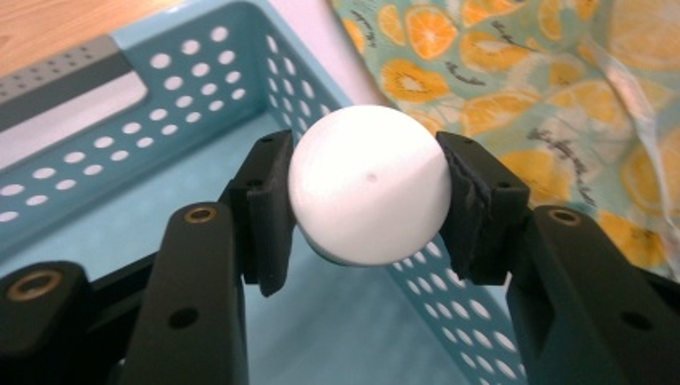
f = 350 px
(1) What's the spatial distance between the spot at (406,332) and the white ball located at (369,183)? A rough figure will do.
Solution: roughly 15 cm
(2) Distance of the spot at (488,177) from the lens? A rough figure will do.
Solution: roughly 8 cm
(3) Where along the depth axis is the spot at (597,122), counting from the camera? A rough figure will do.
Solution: roughly 16 cm
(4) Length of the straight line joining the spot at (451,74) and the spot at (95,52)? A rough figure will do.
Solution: roughly 20 cm
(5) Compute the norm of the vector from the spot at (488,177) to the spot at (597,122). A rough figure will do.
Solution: roughly 12 cm
